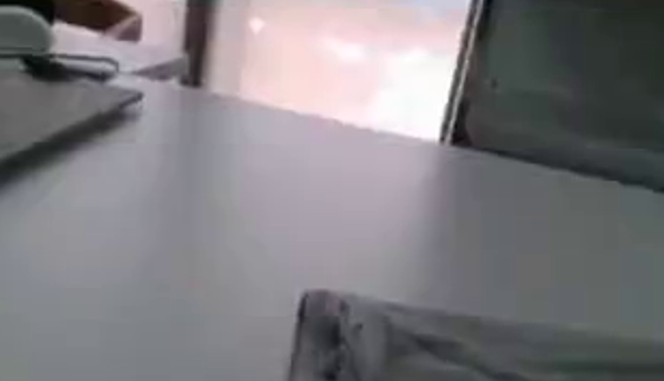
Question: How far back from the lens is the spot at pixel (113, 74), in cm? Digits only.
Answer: 71.5

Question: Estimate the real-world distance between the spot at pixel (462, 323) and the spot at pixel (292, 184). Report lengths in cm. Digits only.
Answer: 20.8

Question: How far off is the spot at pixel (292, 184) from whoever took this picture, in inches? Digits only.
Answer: 19.0

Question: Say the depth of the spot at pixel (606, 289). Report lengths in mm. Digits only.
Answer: 404

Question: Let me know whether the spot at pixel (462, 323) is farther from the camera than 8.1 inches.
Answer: Yes

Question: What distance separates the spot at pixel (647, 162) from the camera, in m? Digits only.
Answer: 1.169

